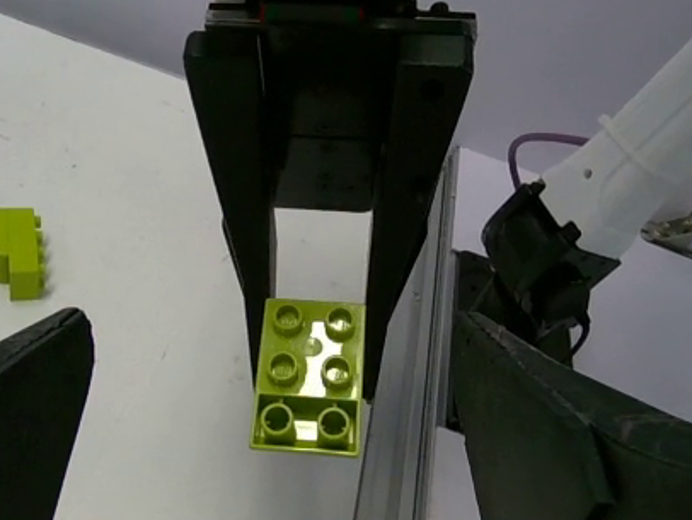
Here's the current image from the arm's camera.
### Depth reading at the point at x=210, y=127?
A. 19.8cm
B. 10.7cm
A

### Determine the distance from the point at x=210, y=127 to the point at x=268, y=517.
A. 49.7cm
B. 82.5cm
C. 30.0cm
D. 136.9cm
C

### What distance is the point at x=225, y=31 from the camera at?
A. 18.7cm
B. 10.4cm
A

### Quick one: the point at x=109, y=23 or the point at x=135, y=401, which is farther out from the camera?
A. the point at x=135, y=401
B. the point at x=109, y=23
B

### depth of the point at x=254, y=79
A. 61.5cm
B. 34.0cm
C. 111.4cm
D. 18.8cm
D

### Can you tell how far the point at x=542, y=311 is from the camera?
A. 177.1cm
B. 335.7cm
C. 93.4cm
D. 49.3cm
D

